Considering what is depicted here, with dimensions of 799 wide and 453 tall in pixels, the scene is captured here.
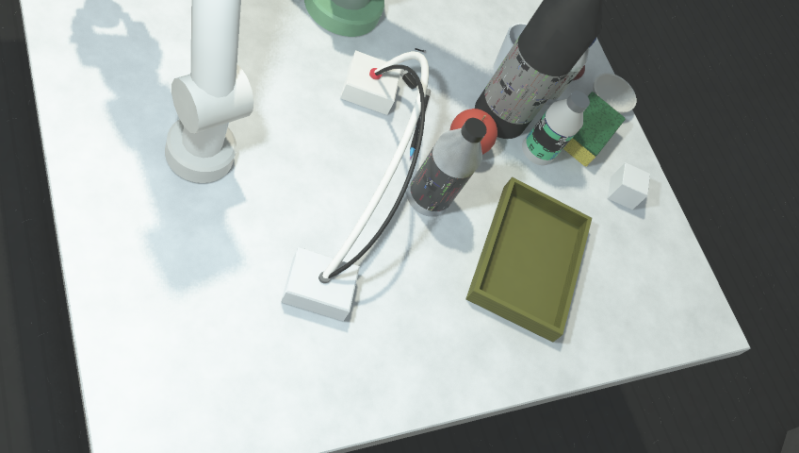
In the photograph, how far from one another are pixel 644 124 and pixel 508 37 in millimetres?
1193

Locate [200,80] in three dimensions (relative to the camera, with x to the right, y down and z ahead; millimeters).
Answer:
(-227, -166, 961)

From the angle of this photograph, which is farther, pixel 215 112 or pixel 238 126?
pixel 238 126

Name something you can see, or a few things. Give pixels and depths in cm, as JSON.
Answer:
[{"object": "bottle", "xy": [447, 169], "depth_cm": 109.3}, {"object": "tray", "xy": [530, 260], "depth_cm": 120.4}]

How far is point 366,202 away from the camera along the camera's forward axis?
3.819 feet

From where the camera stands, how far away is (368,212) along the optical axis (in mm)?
1053

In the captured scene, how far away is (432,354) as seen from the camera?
3.555 ft

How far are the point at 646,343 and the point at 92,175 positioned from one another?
0.79 m

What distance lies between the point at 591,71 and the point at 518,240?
0.40 m

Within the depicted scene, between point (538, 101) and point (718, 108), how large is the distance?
1498mm

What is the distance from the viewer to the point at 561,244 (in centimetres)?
123.6

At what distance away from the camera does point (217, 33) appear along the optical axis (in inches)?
35.81

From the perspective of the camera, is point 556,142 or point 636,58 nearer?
point 556,142

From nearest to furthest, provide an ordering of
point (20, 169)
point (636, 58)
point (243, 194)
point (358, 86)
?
point (243, 194), point (358, 86), point (20, 169), point (636, 58)

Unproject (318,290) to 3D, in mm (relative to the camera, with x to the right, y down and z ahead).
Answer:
(-99, 78, 1037)

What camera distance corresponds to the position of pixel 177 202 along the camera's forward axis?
107.0cm

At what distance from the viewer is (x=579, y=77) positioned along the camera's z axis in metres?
1.40

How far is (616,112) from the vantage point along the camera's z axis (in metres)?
1.36
